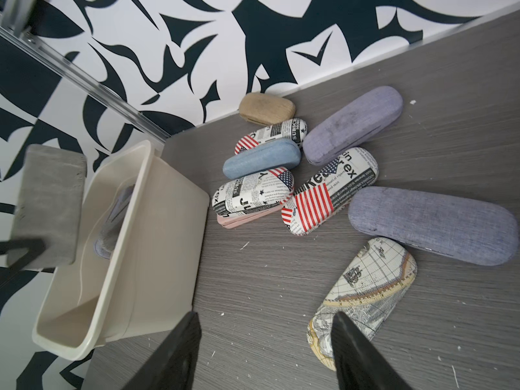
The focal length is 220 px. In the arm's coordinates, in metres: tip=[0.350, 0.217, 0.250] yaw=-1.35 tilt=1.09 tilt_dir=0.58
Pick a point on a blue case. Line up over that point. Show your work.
Blue case: pixel (277, 153)
Where the gripper would land: (372, 327)
Error right in the picture ≈ -0.095 m
Error up in the picture ≈ 0.245 m
Picture right, in the arm's axes = (cos(yaw), sin(yaw)) = (cos(-1.35), sin(-1.35)) = (0.219, -0.976)
Picture up, in the arm's axes = (-sin(yaw), cos(yaw)) = (0.976, 0.219)
Move = error right · picture right + error up · picture up = -0.095 · (0.219, -0.976) + 0.245 · (0.976, 0.219) = (0.218, 0.146) m
New position = tip + move = (0.350, 0.217) + (0.218, 0.146) = (0.568, 0.363) m
Distance to move = √(0.218² + 0.146²) = 0.262 m
Lined up already (within 0.02 m)? 0.262 ≥ 0.02, so no
